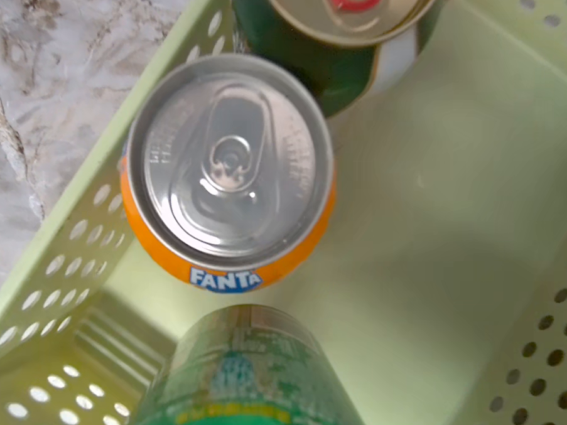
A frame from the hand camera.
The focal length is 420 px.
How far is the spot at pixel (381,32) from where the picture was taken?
125 millimetres
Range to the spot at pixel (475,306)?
235 millimetres
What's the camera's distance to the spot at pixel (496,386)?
217 millimetres
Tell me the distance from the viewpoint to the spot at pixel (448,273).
236 millimetres
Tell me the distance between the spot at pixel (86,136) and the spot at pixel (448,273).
207 millimetres
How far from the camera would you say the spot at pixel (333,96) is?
139 millimetres
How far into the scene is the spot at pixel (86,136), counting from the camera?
224 millimetres
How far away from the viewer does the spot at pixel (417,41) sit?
132 millimetres
